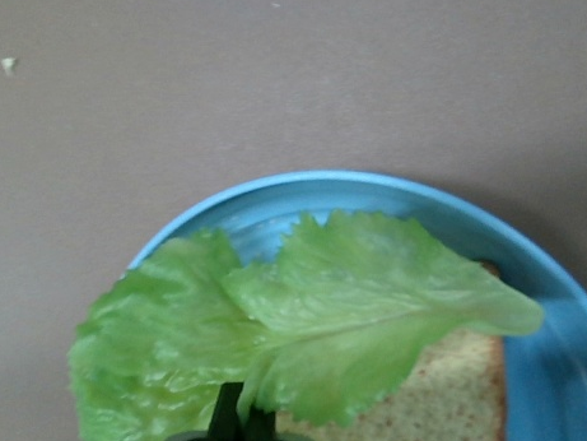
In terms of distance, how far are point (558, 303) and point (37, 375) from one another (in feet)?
0.773

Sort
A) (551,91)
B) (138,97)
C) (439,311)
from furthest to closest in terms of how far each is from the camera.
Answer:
(138,97), (551,91), (439,311)

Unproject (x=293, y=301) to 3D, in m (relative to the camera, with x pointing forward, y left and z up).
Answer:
(0.151, 0.000, -0.025)

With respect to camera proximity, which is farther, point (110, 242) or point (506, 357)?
point (110, 242)

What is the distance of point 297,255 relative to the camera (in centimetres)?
15.5

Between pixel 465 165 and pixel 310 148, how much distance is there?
0.185 ft

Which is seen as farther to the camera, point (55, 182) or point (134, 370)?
point (55, 182)

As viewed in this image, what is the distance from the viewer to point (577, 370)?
0.155 m

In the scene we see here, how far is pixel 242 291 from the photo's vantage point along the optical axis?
15.8 centimetres

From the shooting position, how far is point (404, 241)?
14.6cm

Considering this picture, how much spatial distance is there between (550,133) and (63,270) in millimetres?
212

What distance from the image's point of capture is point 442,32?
171 mm

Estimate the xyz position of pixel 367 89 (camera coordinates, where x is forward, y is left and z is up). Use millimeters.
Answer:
(181, -27, 47)

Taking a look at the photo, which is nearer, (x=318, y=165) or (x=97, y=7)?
(x=318, y=165)

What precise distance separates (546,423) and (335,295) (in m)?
0.088

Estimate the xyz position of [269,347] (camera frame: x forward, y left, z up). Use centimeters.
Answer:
(15.1, 0.8, -3.9)

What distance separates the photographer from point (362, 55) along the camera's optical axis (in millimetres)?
180

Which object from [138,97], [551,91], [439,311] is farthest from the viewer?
[138,97]

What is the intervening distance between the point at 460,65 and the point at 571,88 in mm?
36

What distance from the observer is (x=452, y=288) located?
14.2 cm

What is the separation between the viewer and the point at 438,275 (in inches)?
5.61

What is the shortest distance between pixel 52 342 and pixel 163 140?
0.117 m

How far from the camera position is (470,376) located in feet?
0.519
